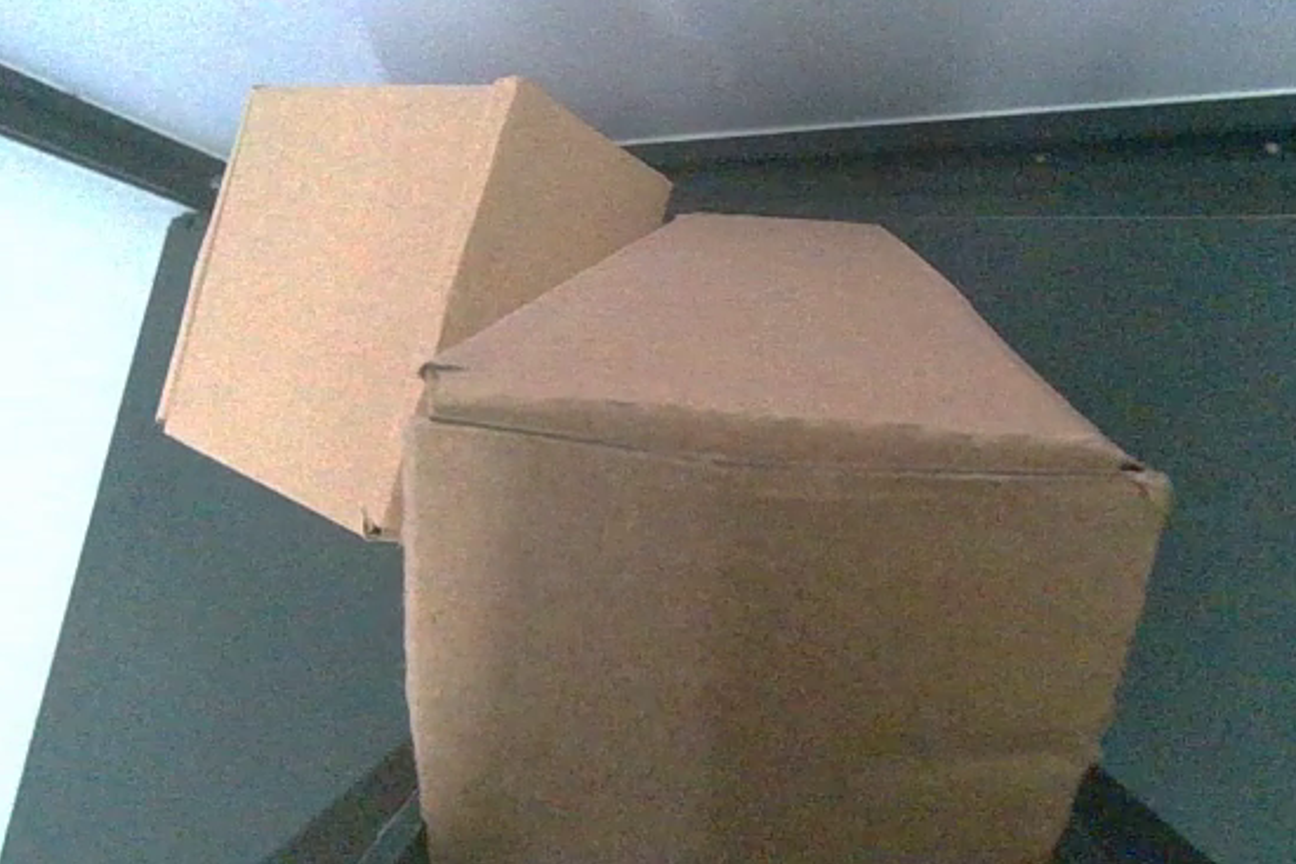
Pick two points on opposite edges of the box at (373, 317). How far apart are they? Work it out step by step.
Physical size ≈ 10.4 cm
Edges: (281, 493), (497, 82)
Apparent size = √((497 - 281)² + (493 - 82)²) = 464 px
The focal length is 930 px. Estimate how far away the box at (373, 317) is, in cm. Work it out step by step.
Distance = focal length × physical size / apparent size = 930 × 10.4 / 464 = 20.8 cm
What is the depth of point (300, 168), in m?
0.23
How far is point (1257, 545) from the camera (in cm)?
20.1
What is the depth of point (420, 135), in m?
0.21
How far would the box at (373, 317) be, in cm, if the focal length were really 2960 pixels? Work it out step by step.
Distance = focal length × physical size / apparent size = 2960 × 10.4 / 464 = 66.3 cm
